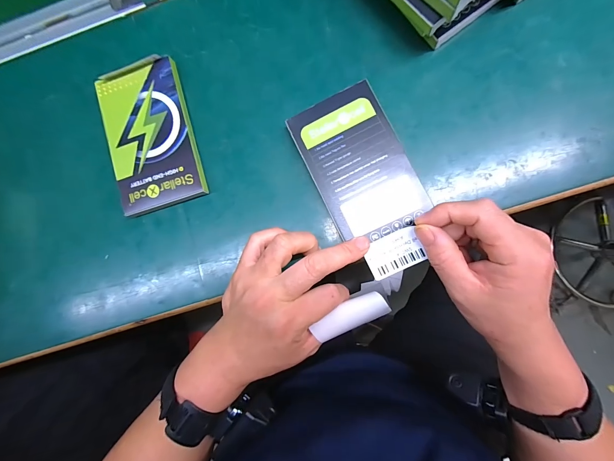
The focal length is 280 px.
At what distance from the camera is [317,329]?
22.7 centimetres

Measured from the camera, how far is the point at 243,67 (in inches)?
10.62

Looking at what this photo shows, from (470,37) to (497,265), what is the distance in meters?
0.204

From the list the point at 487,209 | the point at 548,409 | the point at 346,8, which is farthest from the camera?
the point at 346,8

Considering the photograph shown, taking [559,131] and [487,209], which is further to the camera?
[559,131]

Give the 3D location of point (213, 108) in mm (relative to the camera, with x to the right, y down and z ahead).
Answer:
(-88, -116, 268)

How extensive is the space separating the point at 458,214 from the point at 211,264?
20.7 cm

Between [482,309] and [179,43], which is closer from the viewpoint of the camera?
[482,309]

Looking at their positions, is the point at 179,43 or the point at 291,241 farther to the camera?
the point at 179,43

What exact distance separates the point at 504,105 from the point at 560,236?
90.7cm

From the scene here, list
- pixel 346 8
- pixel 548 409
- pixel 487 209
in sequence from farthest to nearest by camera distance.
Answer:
pixel 346 8
pixel 548 409
pixel 487 209

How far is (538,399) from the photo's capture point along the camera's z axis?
222mm

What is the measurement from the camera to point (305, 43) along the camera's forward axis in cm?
26.7

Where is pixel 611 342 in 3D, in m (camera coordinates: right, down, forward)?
(0.924, 0.340, 0.854)

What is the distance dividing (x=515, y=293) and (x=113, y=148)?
0.344m

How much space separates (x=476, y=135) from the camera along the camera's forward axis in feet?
0.798

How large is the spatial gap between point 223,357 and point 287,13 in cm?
31.5

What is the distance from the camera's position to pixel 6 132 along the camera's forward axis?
298mm

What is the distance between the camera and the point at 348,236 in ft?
0.769

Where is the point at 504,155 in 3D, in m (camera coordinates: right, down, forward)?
(0.167, -0.064, 0.240)

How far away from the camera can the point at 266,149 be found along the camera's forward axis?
10.16 inches

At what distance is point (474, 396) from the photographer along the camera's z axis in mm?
250

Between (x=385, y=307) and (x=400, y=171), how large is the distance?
0.112 metres
